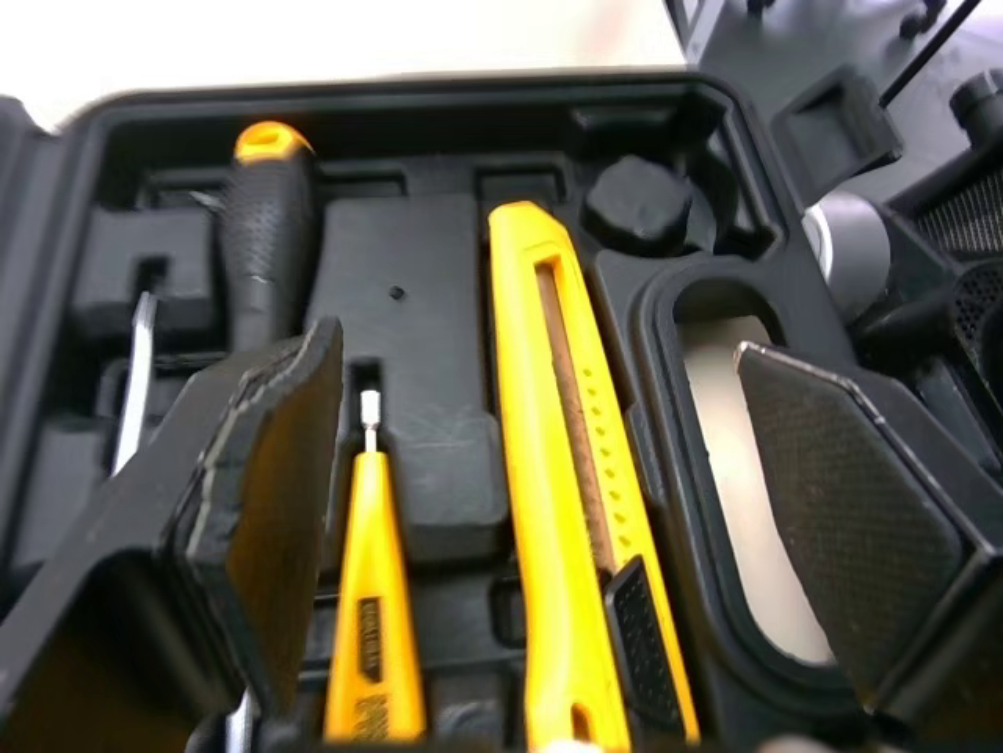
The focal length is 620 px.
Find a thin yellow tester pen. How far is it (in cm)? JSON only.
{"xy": [370, 596], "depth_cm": 12.0}
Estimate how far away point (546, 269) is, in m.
0.155
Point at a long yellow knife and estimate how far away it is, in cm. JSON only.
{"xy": [571, 457], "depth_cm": 13.0}
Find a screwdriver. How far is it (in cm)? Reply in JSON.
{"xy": [267, 218], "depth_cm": 15.2}
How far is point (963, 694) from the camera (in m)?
0.061
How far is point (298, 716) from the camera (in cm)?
11.4
